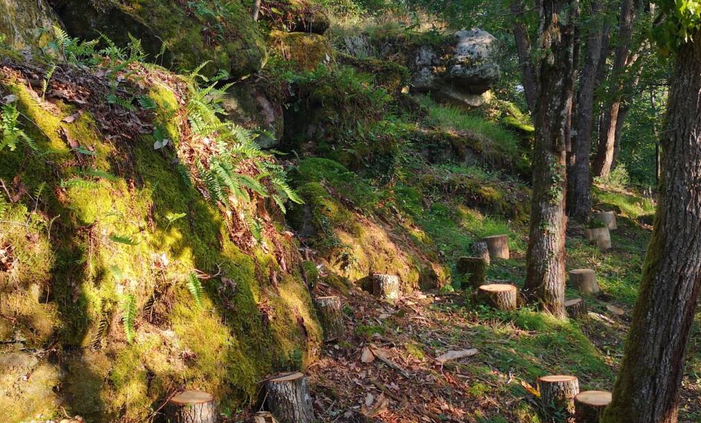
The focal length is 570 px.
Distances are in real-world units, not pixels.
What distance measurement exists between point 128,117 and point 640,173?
2190cm

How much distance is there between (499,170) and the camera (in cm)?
1436

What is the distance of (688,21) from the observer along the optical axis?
373 cm

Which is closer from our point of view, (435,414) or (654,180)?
(435,414)

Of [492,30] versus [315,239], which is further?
[492,30]

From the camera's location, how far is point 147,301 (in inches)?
168

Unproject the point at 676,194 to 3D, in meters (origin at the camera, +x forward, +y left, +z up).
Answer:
(4.07, -2.41, 0.12)

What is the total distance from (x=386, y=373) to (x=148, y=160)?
9.64ft

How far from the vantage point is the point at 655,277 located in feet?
13.8

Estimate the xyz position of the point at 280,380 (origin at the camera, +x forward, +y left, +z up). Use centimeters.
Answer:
(449, 54, -131)

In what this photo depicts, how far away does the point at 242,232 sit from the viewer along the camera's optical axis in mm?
5323

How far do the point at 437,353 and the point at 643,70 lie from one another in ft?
31.6

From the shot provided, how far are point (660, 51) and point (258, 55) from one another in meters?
6.31

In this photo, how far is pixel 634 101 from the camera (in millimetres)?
22285

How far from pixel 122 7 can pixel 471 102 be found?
1186cm

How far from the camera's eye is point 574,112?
14.4 metres

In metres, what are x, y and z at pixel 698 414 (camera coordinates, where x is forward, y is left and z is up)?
(5.82, -3.64, -2.11)

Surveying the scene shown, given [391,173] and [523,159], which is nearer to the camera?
[391,173]

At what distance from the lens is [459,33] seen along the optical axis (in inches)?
673

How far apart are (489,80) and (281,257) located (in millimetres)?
13249

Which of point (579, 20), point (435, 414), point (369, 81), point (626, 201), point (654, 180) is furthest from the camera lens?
point (654, 180)

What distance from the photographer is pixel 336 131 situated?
1039 cm

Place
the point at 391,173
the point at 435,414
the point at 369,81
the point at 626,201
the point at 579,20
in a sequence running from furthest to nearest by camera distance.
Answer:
the point at 626,201 > the point at 369,81 > the point at 391,173 > the point at 579,20 > the point at 435,414
